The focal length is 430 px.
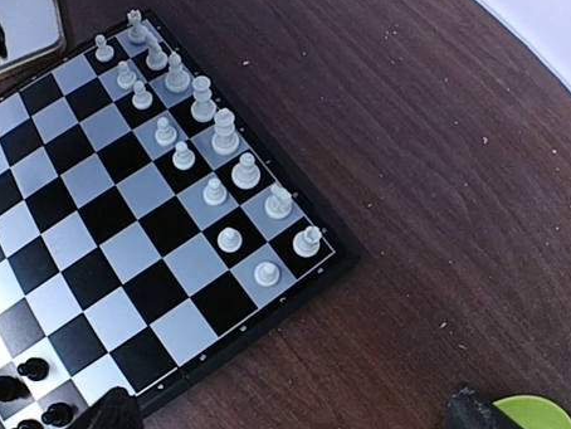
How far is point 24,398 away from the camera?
227mm

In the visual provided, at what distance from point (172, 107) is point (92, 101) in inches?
2.61

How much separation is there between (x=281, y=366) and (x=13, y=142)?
259mm

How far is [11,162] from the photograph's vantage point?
0.907 ft

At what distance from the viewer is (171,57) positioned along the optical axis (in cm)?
28.6

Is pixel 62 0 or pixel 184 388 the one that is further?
pixel 62 0

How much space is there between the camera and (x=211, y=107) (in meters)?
0.302

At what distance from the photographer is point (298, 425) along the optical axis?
0.859 feet

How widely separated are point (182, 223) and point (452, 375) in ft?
0.726

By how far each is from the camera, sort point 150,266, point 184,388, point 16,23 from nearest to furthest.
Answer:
point 184,388 → point 150,266 → point 16,23

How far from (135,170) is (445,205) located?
239 millimetres

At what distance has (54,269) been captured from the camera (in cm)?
25.7

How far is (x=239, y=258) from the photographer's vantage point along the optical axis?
27.7cm

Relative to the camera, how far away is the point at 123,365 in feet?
0.804

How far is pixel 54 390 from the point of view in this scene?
0.761ft

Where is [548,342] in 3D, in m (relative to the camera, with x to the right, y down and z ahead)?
(0.218, 0.110, 0.299)

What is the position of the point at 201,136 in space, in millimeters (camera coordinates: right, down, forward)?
(-61, -56, 302)

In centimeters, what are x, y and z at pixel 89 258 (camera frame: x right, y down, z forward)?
(-13.0, 3.1, 26.3)

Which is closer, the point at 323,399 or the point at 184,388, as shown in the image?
the point at 184,388

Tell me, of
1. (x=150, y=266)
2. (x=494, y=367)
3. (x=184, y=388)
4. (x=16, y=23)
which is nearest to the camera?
(x=184, y=388)

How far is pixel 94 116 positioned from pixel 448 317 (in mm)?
306

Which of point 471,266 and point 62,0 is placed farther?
point 62,0

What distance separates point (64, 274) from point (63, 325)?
1.33 inches
